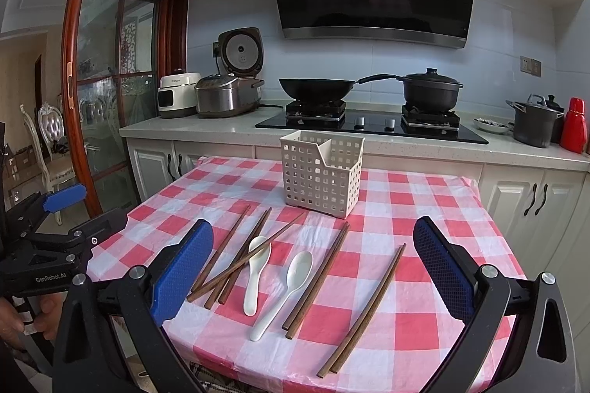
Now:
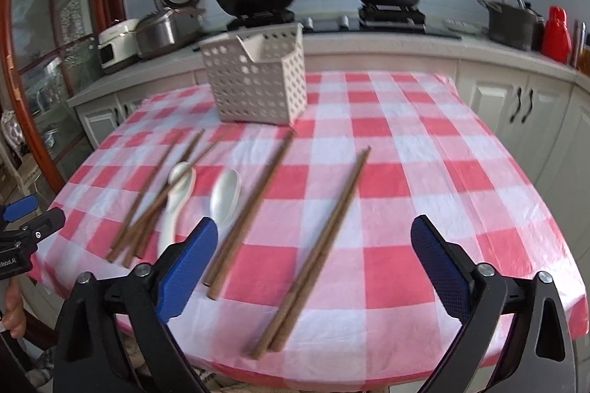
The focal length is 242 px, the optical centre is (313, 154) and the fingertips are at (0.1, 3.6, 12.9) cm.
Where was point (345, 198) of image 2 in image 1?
[385, 280]
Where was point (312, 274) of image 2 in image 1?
[361, 327]
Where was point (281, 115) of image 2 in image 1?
[339, 210]
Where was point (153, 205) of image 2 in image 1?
[234, 265]
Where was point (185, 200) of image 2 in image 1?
[264, 266]
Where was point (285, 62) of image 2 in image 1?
[351, 171]
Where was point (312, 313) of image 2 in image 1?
[360, 351]
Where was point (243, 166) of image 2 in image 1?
[309, 247]
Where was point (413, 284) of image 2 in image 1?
[426, 337]
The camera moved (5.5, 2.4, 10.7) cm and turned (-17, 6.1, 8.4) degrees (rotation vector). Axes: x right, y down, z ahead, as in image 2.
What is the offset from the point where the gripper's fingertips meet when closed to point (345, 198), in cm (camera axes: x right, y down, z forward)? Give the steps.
Same point in image 1: (385, 280)
Lens distortion: too large to triangulate
Estimated depth ≈ 24.1 cm
Right of the camera = (x - centre x) × depth / focal length = (345 - 313) × 24.1 / 242 = 3.2 cm
Down from the camera = (y - centre y) × depth / focal length = (198 - 154) × 24.1 / 242 = 4.4 cm
Offset = (right, down, depth) - fingertips = (3.2, 4.4, 24.1) - (0.1, 3.6, 12.9) = (3.1, 0.8, 11.2) cm
Between the fingers? no
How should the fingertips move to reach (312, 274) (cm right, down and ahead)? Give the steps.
Same point in image 1: (361, 327)
Lens distortion: too large to triangulate
Estimated depth ≈ 17.5 cm
Right of the camera ≈ -0.1 cm
Down from the camera ≈ 9.5 cm
Offset = (right, down, depth) - fingertips = (-0.1, 9.5, 17.5) - (0.1, 3.6, 12.9) = (-0.2, 5.9, 4.6) cm
Between the fingers? no
